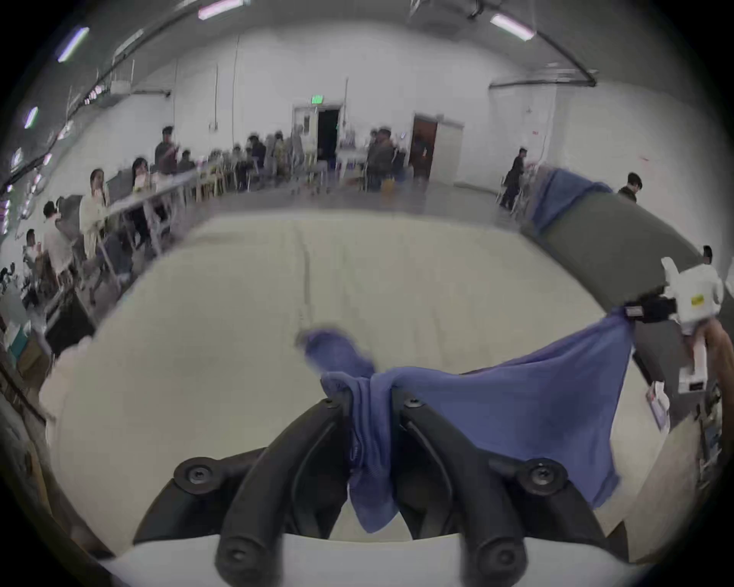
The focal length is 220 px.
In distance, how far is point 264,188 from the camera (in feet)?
12.746

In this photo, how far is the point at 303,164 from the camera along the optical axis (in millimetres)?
3037

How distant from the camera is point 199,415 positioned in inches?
10.76

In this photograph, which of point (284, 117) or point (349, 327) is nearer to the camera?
point (349, 327)

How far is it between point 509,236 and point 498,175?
7.262 m

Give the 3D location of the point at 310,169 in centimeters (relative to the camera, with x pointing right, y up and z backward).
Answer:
(-94.0, 205.9, -312.8)

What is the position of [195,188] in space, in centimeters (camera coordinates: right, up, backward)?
(-380.5, 233.5, -344.4)

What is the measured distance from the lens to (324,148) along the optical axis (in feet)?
17.821

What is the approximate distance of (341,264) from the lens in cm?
67.7

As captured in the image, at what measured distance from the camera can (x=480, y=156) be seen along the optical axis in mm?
5650

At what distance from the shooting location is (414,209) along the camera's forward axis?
3.191m

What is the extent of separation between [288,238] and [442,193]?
5056 millimetres

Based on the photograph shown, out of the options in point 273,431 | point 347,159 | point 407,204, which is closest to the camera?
point 273,431

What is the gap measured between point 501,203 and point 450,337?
6589mm

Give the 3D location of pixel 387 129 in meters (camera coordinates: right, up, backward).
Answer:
(0.388, 3.200, -3.433)

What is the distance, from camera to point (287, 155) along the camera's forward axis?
3.661 metres

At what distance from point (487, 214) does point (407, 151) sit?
11.463ft

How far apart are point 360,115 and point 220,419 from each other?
704.8cm

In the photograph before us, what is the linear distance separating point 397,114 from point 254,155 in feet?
13.945

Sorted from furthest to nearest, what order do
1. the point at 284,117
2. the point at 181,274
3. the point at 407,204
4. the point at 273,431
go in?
the point at 284,117 → the point at 407,204 → the point at 181,274 → the point at 273,431

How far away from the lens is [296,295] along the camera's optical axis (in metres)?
0.546

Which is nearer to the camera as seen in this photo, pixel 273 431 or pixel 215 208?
pixel 273 431

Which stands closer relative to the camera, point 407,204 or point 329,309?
point 329,309
